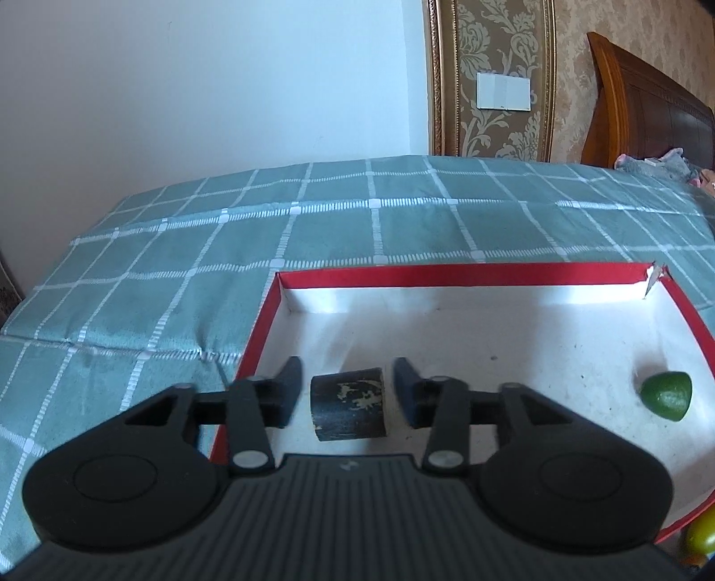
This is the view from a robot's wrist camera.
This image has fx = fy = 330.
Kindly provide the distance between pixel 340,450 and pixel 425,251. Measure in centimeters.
roughly 19.7 centimeters
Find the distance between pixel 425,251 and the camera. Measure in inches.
roughly 11.7 inches
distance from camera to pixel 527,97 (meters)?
roughly 0.670 meters
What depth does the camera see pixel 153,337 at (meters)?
roughly 0.230 meters
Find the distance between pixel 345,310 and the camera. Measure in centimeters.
roughly 23.4 centimeters
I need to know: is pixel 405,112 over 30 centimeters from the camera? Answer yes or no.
yes
